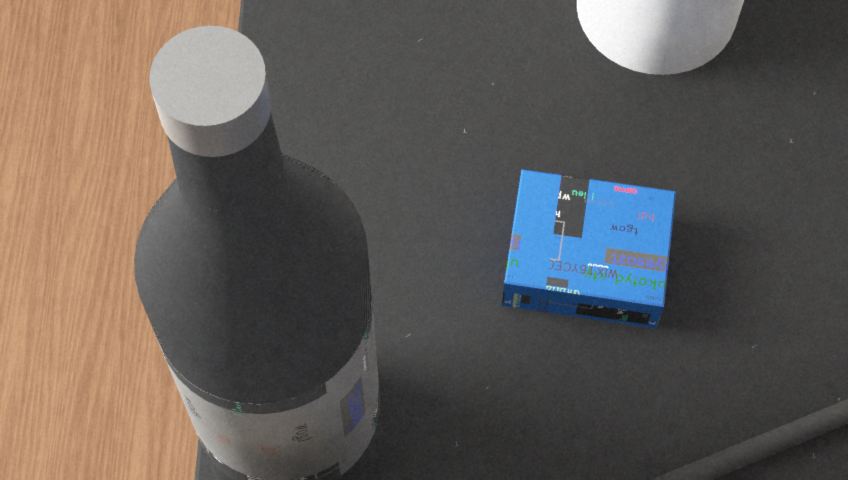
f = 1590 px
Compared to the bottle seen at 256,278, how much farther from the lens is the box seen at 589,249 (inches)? 8.5in
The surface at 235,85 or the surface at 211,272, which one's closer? the surface at 235,85
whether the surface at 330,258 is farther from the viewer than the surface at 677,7 no
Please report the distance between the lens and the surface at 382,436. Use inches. 26.9in
